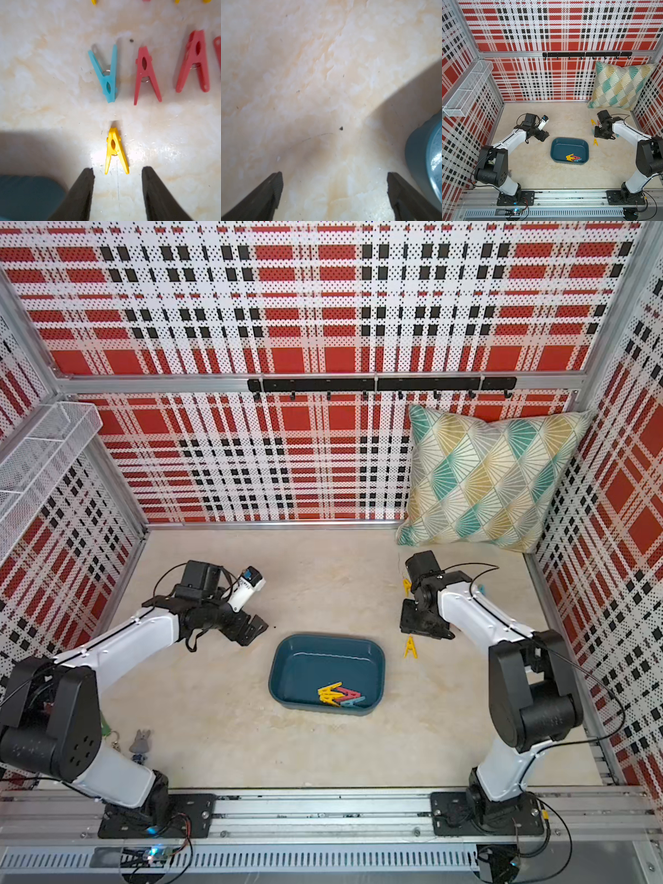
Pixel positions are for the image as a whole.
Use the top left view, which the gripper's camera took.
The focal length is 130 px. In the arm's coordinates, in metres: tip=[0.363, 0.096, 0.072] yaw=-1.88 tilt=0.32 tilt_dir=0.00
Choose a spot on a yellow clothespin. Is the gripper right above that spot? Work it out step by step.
Yellow clothespin: at (115, 148)
Spot straight below the gripper: (120, 144)
Gap right in the picture ≈ -0.007 m
Gap up in the picture ≈ -0.005 m
Picture right, in the arm's axes = (cos(yaw), sin(yaw)) = (cos(-1.88), sin(-1.88)) = (-0.304, -0.953)
Picture up, in the arm's axes = (-sin(yaw), cos(yaw)) = (0.953, -0.304)
Move = gap right · picture right + gap up · picture up = -0.007 · (-0.304, -0.953) + (-0.005) · (0.953, -0.304) = (-0.003, 0.008) m
New position = tip + move = (0.363, 0.096) + (-0.003, 0.008) = (0.360, 0.104) m
Distance to move = √((-0.003)² + 0.008²) = 0.009 m
Lined up (within 0.02 m)? 0.009 < 0.02, so yes
